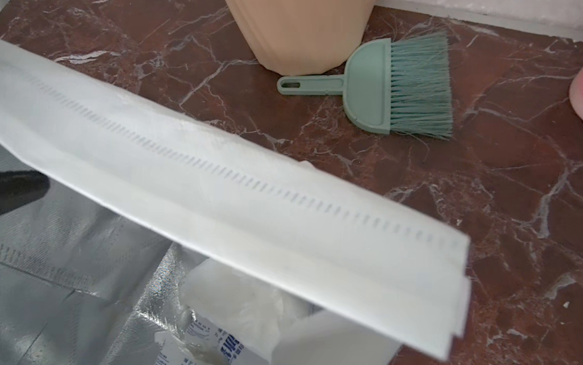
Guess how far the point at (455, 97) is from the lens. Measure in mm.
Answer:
410 mm from the camera.
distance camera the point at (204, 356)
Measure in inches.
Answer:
11.5 in from the camera.
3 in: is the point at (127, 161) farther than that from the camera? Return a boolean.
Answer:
true
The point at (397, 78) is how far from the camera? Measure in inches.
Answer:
16.4 in.
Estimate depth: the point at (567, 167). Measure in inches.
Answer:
Estimated at 14.3 in.
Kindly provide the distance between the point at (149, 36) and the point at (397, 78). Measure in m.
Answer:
It's about 0.353 m.
